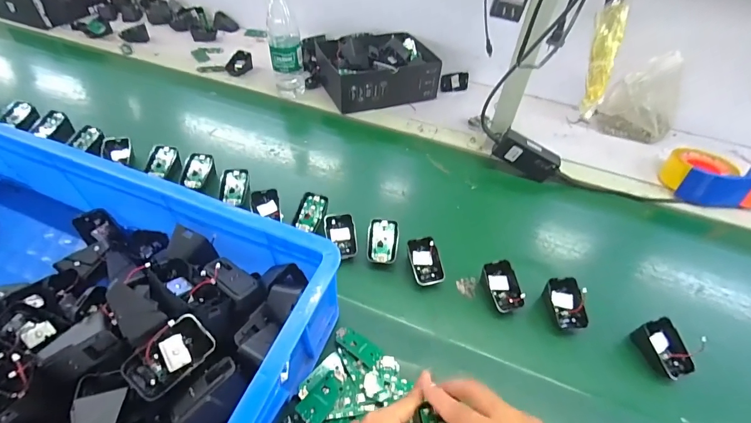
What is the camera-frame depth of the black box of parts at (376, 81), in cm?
86.5
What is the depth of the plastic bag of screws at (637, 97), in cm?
75.3
